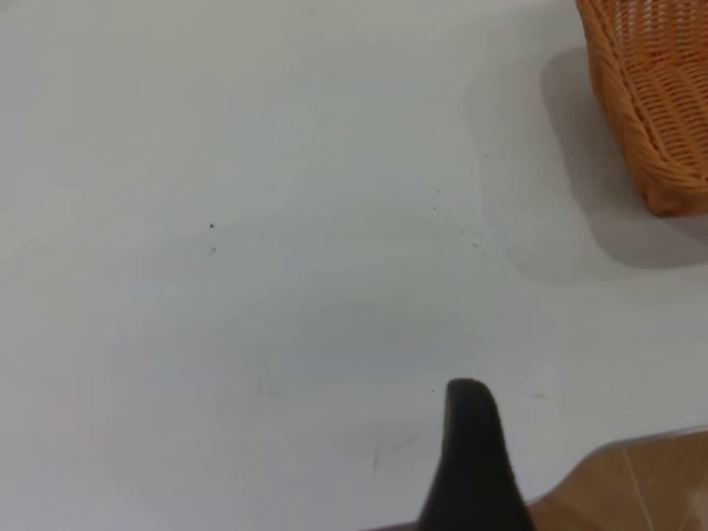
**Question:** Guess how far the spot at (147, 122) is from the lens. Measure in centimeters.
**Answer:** 55.1

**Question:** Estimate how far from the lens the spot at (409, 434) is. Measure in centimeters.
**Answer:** 41.9

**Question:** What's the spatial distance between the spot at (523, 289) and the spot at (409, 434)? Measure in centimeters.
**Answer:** 12.5

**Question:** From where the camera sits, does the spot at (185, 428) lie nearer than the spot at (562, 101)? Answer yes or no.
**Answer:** Yes

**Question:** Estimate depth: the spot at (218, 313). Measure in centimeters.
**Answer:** 46.7

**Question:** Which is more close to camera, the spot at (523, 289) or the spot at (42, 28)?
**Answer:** spot at (523, 289)

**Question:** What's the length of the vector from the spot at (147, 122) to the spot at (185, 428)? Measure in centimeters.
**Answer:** 25.8

